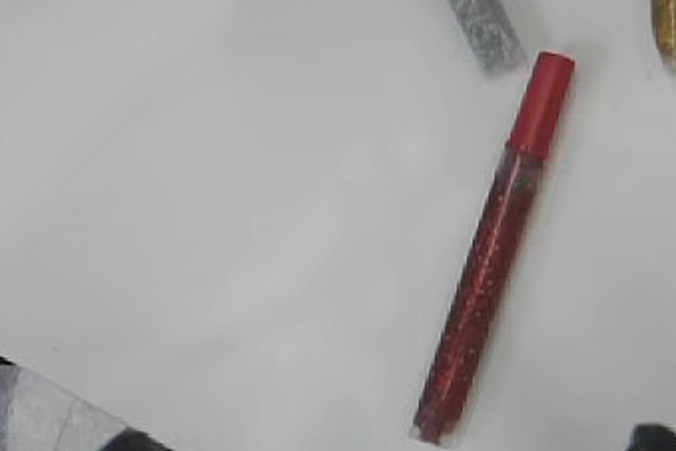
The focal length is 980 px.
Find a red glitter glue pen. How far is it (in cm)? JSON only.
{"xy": [517, 180], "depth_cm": 31.0}
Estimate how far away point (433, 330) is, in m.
0.329
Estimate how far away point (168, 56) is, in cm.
36.0
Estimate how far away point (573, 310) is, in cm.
31.5
